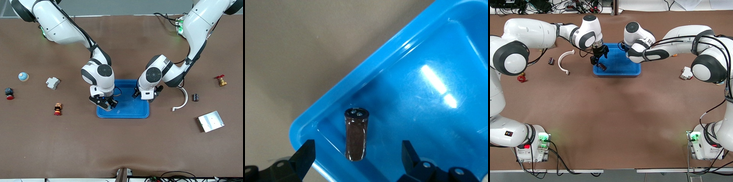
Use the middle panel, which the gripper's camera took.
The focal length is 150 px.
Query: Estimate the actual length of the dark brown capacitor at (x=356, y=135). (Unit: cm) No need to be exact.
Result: 7cm
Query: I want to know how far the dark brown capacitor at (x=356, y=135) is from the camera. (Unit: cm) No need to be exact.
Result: 17cm
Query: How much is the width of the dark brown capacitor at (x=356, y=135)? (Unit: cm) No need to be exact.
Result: 2cm
